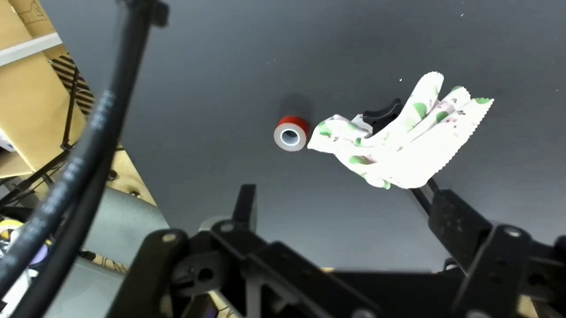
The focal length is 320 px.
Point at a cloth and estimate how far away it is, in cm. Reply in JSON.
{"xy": [398, 157], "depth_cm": 23.7}
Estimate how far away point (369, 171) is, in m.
0.25
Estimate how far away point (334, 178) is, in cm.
57.6
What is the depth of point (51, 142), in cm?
127.1
